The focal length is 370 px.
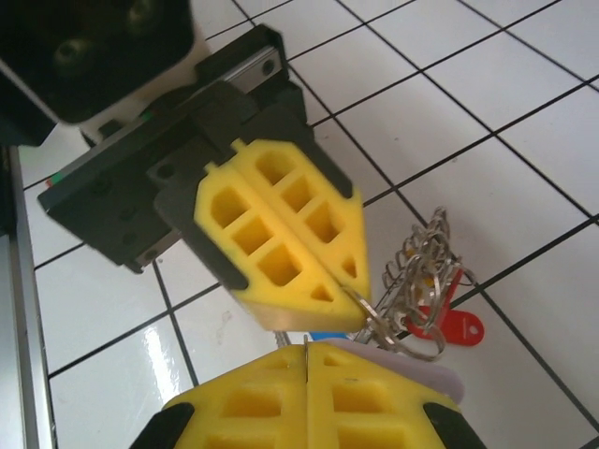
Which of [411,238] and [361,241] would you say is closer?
[361,241]

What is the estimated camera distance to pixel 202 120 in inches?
4.71

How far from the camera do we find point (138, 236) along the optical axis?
13.9cm

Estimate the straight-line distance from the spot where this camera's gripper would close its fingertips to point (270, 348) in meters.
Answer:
0.17

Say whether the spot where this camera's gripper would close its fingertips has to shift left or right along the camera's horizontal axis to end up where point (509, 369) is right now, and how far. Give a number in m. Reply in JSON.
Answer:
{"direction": "right", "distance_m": 0.128}

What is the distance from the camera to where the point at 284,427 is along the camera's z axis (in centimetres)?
5.7

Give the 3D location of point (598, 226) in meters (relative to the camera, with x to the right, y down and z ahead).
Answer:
(0.212, -0.001, 0.259)

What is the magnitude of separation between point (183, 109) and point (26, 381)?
0.27m

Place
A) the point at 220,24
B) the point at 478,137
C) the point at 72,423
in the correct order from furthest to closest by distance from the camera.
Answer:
the point at 220,24, the point at 478,137, the point at 72,423

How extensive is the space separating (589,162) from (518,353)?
0.17m

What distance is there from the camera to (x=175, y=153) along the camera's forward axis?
0.12 m

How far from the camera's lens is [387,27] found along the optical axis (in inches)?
15.72

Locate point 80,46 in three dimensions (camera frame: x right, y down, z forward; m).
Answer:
(-0.050, -0.042, 0.084)

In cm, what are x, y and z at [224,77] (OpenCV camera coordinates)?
(-2.8, -5.6, 13.7)

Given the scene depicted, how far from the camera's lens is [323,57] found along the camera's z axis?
391 mm

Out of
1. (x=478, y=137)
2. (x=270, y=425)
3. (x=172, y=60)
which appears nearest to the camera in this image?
(x=270, y=425)

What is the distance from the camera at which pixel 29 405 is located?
0.853 ft

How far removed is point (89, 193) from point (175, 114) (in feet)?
0.12

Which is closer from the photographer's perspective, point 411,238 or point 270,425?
point 270,425

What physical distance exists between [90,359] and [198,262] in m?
0.10

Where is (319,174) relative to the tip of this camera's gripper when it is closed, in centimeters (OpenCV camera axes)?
(0.4, -5.1, 2.2)

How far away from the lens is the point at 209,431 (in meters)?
0.06

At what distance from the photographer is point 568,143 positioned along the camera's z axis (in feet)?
0.97

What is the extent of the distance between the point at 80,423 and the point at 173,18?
26.8cm

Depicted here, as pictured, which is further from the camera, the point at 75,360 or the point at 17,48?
the point at 75,360

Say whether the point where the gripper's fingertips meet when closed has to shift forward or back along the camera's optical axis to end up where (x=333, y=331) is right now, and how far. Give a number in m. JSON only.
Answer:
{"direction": "forward", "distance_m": 0.019}

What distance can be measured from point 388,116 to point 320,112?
0.06 m
